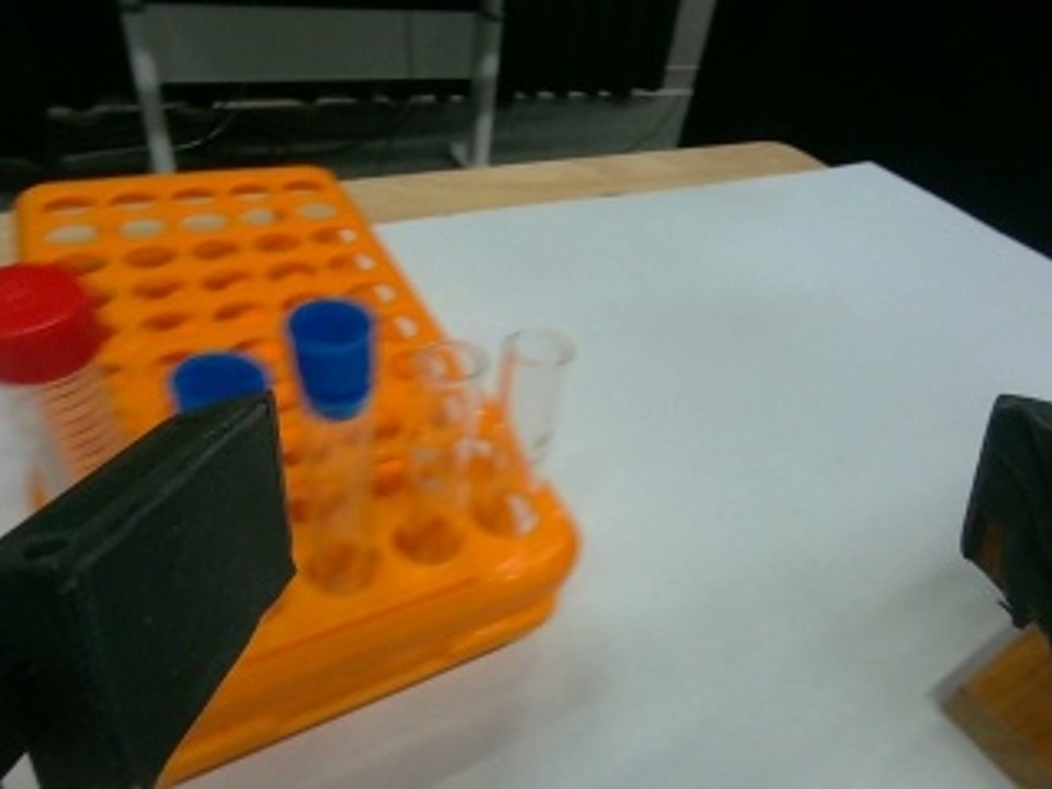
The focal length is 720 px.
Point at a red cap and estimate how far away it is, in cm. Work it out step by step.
Position in the image: (18, 307)
Opposite edges: (0, 268), (56, 380)
Apparent span = sqrt((56 - 0)^2 + (380 - 268)^2) = 125 px
Real span ≈ 2.2 cm
Distance = focal length * real span / apparent span = 720 * 2.2 / 125 = 12.7 cm
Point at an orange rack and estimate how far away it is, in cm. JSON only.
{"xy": [198, 251], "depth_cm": 27.3}
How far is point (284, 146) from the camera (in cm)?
184.0
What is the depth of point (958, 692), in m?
0.219
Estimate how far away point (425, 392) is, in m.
0.155
